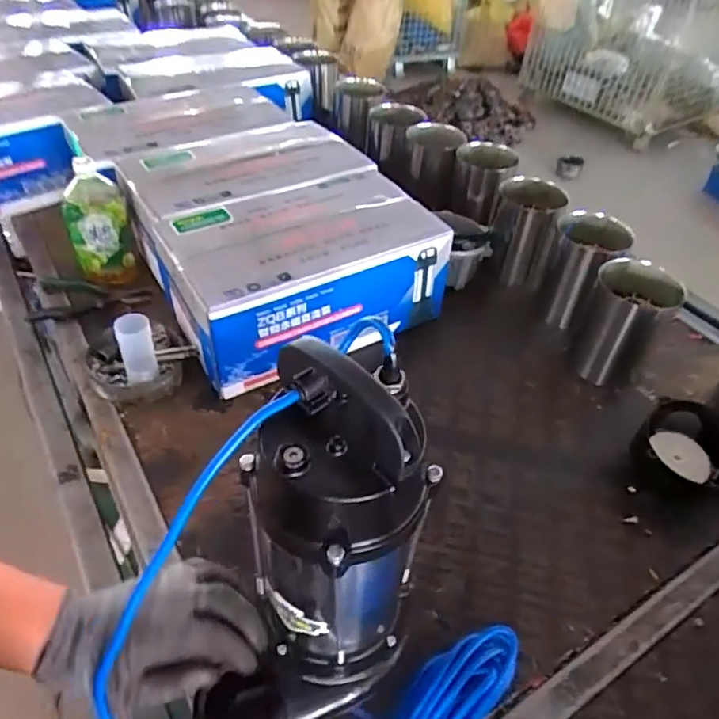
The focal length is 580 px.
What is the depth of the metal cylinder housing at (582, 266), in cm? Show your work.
Endpoints: (620, 220), (541, 317)
True size ≈ 21.4 cm
Apparent size = √((620 − 541)² + (317 − 220)²) = 125 px
Distance from the camera = focal length × true size / apparent size = 580 × 21.4 / 125 = 99.3 cm
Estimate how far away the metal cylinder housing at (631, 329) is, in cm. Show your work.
Endpoints: (655, 266), (579, 376)
True size ≈ 20.6 cm
Apparent size = √((655 − 579)² + (376 − 266)²) = 134 px
Distance from the camera = focal length × true size / apparent size = 580 × 20.6 / 134 = 89.2 cm
